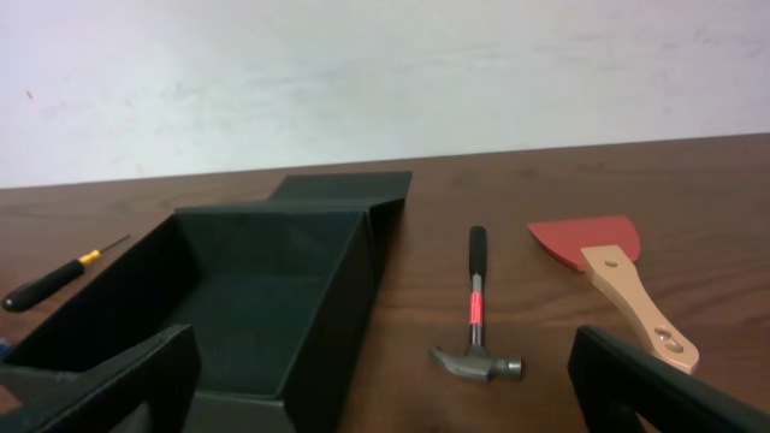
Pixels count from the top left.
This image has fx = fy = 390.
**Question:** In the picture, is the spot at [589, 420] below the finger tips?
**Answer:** yes

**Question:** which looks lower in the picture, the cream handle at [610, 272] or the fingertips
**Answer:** the fingertips

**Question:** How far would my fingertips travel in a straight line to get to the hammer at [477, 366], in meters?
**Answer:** 0.199m

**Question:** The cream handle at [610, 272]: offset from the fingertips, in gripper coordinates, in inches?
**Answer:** 7.4in right / 4.1in down / 7.9in forward

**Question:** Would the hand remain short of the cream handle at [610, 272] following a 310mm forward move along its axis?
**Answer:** no

